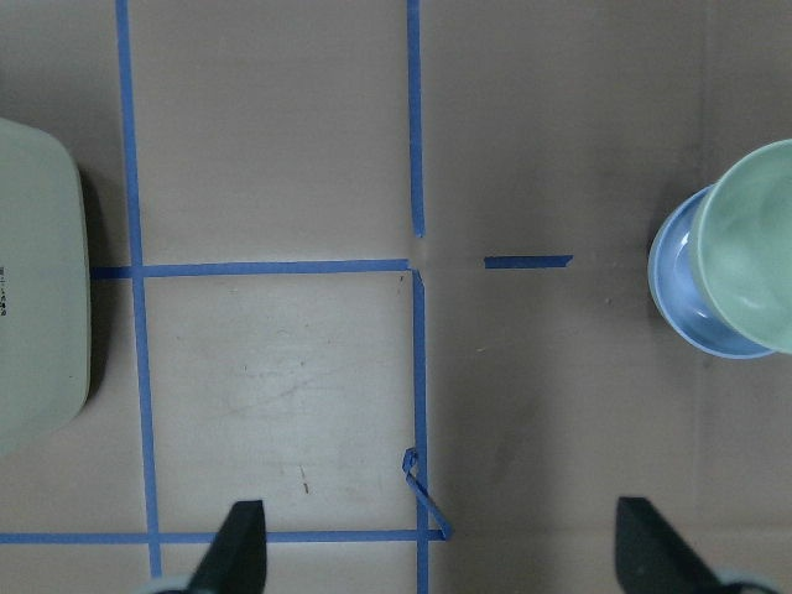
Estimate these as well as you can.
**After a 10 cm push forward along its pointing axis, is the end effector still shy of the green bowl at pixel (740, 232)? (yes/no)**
Yes

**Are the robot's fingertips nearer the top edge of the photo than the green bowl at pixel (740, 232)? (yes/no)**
No

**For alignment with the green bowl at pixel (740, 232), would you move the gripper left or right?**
Right

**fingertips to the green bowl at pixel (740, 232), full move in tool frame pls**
21.0 cm to the right; 7.8 cm up; 22.0 cm forward

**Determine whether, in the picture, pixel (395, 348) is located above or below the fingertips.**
Above

